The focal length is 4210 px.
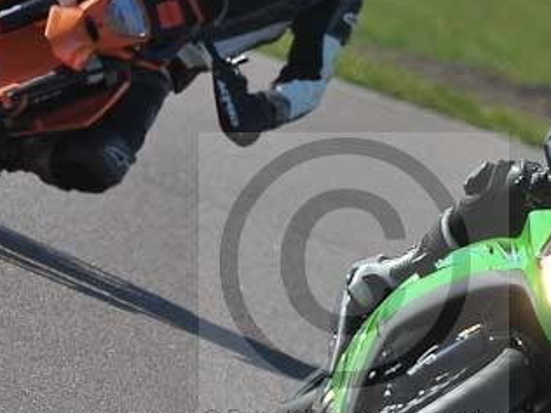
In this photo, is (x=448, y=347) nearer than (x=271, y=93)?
Yes

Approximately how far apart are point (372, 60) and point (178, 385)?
13.8 meters

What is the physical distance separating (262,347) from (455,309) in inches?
138

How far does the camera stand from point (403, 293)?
13.8 meters

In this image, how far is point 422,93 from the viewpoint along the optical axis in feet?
88.1

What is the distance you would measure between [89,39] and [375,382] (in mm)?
2135

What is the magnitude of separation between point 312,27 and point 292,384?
1465 mm

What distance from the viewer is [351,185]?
73.1ft

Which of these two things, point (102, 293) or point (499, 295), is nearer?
point (499, 295)

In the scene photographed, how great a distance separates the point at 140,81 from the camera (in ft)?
53.3

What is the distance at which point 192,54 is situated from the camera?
16289 mm

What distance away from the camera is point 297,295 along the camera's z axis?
18.5 meters

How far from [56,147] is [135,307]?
2.25 ft

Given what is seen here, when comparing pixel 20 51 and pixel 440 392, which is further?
pixel 20 51

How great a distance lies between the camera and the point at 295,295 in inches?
726

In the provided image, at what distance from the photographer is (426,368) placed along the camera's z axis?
13338mm

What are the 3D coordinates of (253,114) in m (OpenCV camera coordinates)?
(-0.08, -0.34, 15.33)

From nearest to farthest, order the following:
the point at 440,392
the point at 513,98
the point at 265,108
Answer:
the point at 440,392
the point at 265,108
the point at 513,98

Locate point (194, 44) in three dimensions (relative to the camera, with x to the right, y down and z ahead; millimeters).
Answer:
(-309, -618, 16055)

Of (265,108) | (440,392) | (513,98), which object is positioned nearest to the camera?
(440,392)

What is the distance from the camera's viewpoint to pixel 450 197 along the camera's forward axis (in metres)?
23.2

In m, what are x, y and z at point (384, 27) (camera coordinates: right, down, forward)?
(0.79, -1.30, 30.44)

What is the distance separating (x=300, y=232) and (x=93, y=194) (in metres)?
2.51
